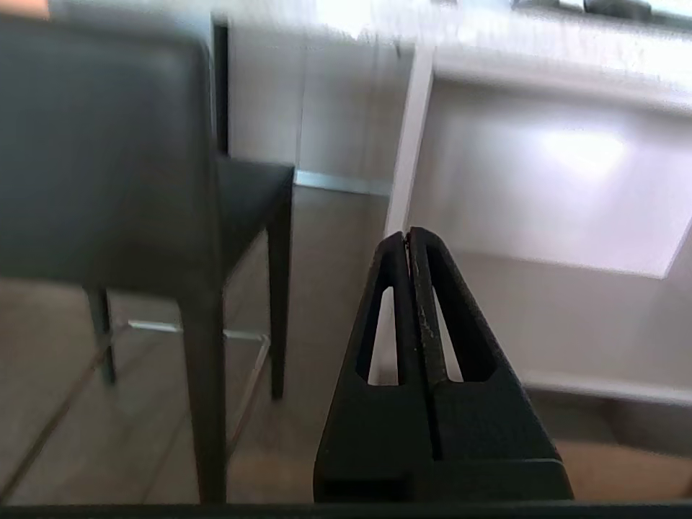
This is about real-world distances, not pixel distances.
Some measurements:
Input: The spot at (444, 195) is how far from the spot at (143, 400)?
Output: Around 80.4 cm
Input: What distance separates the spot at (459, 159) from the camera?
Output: Around 77.4 cm
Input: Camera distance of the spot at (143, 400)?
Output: Around 106.8 cm
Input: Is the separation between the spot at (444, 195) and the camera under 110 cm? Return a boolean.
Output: True
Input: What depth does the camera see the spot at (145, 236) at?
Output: Around 47.1 cm
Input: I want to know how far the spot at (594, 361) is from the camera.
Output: Around 59.4 cm
